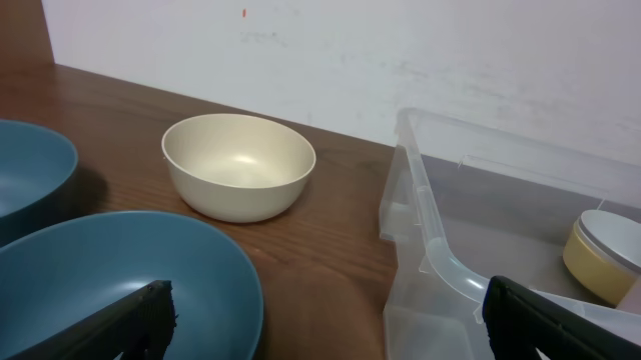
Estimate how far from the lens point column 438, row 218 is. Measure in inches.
About 8.0in
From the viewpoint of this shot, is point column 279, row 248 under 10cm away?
No
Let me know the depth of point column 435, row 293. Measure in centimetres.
About 18.4cm
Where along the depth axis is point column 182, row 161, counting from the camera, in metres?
About 0.385m
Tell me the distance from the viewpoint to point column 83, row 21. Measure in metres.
About 0.577m
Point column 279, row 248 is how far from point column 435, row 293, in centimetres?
About 19.0cm
